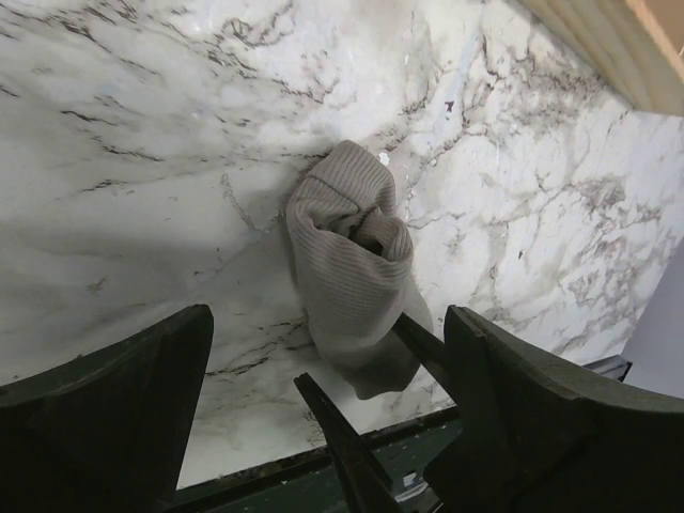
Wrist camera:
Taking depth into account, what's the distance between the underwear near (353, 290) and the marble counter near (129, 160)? About 8.5 cm.
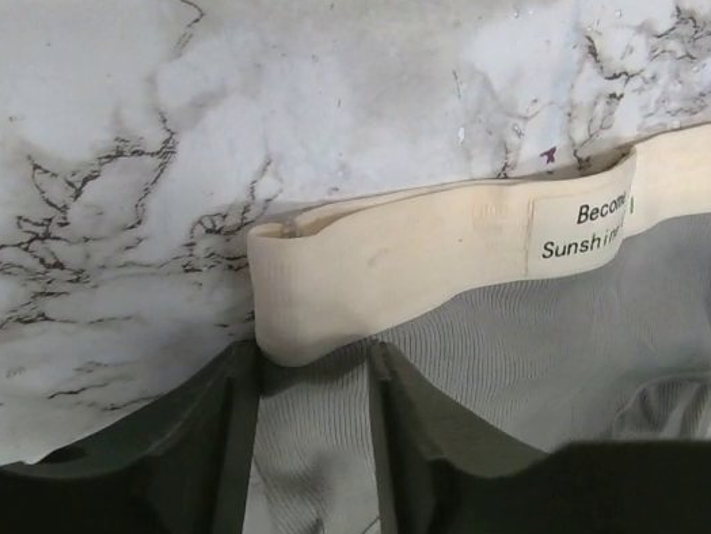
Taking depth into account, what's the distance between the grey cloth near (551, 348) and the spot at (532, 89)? About 9.8 cm.
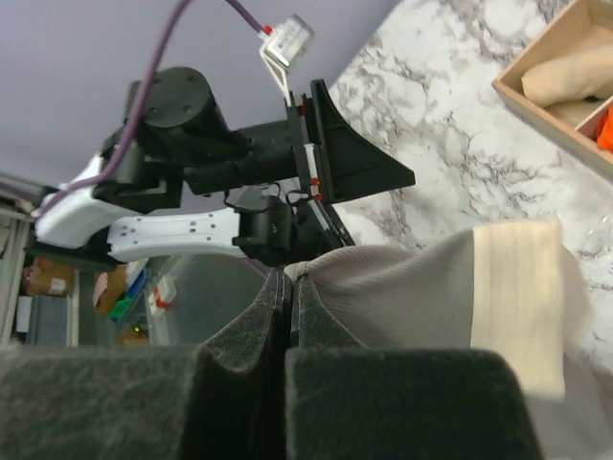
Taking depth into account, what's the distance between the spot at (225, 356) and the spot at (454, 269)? About 13.4 cm.
